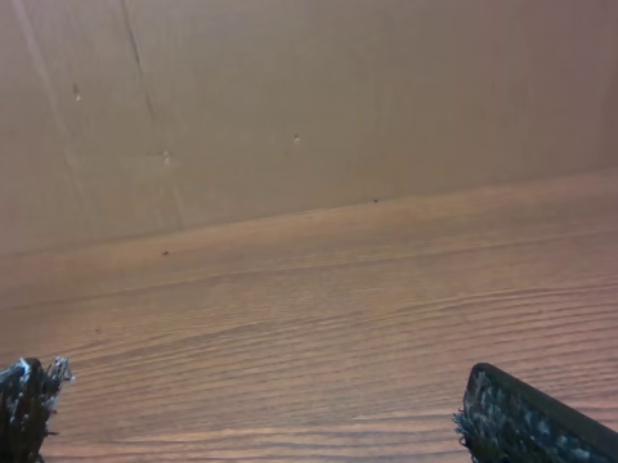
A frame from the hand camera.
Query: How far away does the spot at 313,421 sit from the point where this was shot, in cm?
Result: 30.2
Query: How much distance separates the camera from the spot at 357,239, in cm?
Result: 53.3
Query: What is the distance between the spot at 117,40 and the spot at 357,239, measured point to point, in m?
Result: 0.405
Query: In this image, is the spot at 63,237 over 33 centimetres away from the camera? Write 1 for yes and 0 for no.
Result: 1
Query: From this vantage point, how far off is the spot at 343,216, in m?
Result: 0.602
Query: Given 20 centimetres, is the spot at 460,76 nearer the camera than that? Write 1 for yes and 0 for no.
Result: 0
